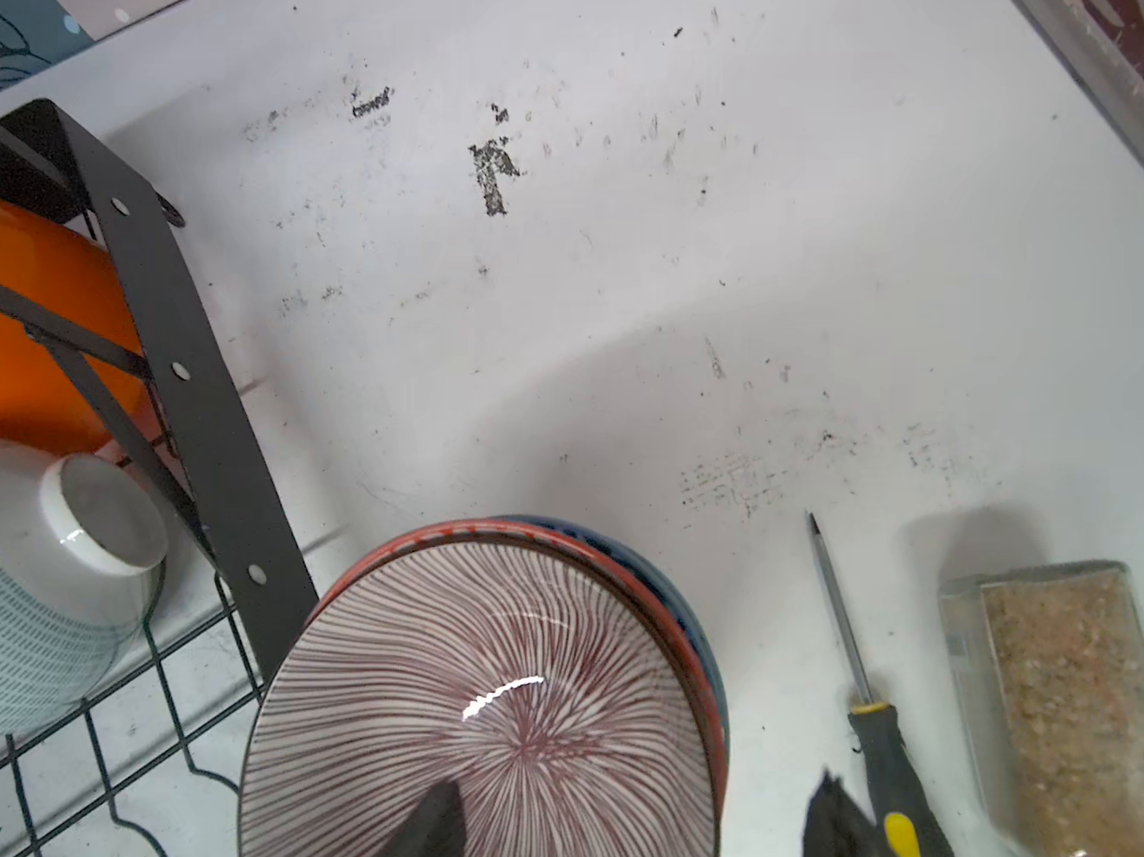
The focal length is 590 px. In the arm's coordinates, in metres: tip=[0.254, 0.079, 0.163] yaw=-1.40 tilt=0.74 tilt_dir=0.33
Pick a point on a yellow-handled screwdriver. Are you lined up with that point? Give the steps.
Yellow-handled screwdriver: pixel (908, 823)
Going straight down, the gripper lands at: (654, 765)
Offset right in the image ≈ 0.079 m
Offset up in the image ≈ -0.034 m
Image right, in the arm's axes = (cos(yaw), sin(yaw)) = (cos(-1.40), sin(-1.40)) = (0.170, -0.985)
Image up, in the arm's axes = (-sin(yaw), cos(yaw)) = (0.985, 0.170)
Move = offset right · image right + offset up · image up = 0.079 · (0.170, -0.985) + (-0.034) · (0.985, 0.170) = (-0.020, -0.084) m
New position = tip + move = (0.254, 0.079) + (-0.020, -0.084) = (0.234, -0.005) m
Length of the move = √((-0.020)² + (-0.084)²) = 0.086 m
Lined up (within 0.02 m)? 0.086 ≥ 0.02, so no
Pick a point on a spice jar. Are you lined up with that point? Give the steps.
Spice jar: pixel (1081, 777)
Going straight down, the gripper lands at: (654, 765)
Offset right in the image ≈ 0.124 m
Offset up in the image ≈ -0.013 m
Image right, in the arm's axes = (cos(yaw), sin(yaw)) = (cos(-1.40), sin(-1.40)) = (0.170, -0.985)
Image up, in the arm's axes = (-sin(yaw), cos(yaw)) = (0.985, 0.170)
Move = offset right · image right + offset up · image up = 0.124 · (0.170, -0.985) + (-0.013) · (0.985, 0.170) = (0.008, -0.124) m
New position = tip + move = (0.254, 0.079) + (0.008, -0.124) = (0.262, -0.045) m
Length of the move = √(0.008² + (-0.124)²) = 0.124 m
Lined up (within 0.02 m)? 0.124 ≥ 0.02, so no
